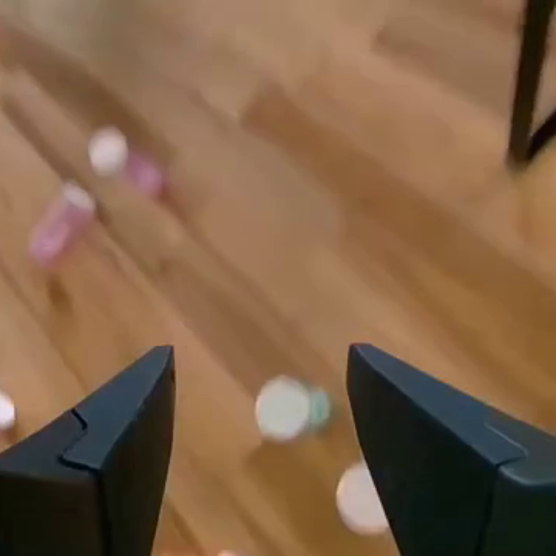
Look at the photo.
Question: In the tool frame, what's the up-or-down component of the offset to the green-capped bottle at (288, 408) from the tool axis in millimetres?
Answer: 95 mm down

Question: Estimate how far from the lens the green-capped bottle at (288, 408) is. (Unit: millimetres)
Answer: ~254 mm

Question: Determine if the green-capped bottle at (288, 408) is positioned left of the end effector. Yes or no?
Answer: no

